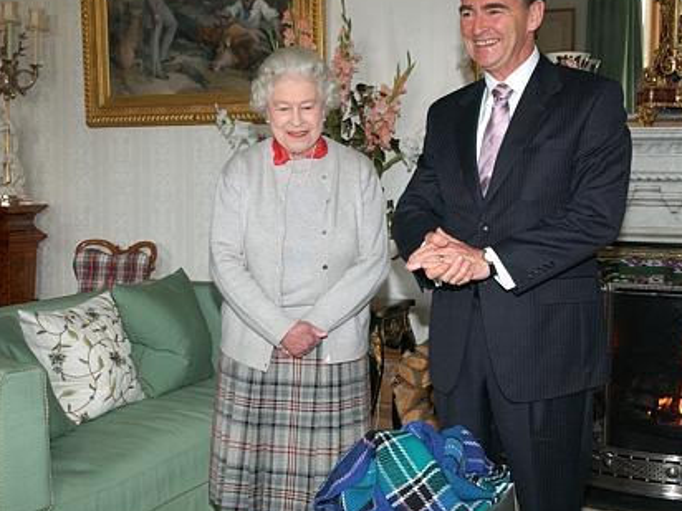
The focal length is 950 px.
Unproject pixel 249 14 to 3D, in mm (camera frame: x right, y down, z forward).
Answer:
(-438, -1153, 4520)

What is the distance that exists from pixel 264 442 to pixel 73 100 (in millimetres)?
3208

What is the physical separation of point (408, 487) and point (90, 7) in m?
4.21

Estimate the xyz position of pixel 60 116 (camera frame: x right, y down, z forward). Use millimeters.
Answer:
(-1508, -747, 5090)

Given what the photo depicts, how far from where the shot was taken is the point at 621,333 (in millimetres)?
4002

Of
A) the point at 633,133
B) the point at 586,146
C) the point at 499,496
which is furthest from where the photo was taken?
the point at 633,133

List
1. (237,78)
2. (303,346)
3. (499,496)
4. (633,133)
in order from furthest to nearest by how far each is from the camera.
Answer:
(237,78)
(633,133)
(303,346)
(499,496)

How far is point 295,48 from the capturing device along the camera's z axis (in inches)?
94.2

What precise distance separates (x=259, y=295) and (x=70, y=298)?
53.7 inches

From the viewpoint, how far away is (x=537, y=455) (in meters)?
1.83

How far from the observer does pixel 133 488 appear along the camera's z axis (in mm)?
2717

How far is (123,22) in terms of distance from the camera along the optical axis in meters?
4.83

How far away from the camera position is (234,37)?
4.57 m

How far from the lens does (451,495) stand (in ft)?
3.98

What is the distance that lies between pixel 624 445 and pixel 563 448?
2316 millimetres

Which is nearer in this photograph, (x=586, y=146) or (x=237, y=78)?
(x=586, y=146)

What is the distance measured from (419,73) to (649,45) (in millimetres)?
972

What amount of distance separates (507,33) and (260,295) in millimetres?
887

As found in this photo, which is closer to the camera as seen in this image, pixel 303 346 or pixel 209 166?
pixel 303 346

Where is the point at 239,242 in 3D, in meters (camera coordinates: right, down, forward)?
(-0.26, -0.03, 2.40)

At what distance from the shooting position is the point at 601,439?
3954 millimetres

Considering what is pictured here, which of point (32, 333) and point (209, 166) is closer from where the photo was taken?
point (32, 333)

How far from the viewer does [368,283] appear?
2.39 m
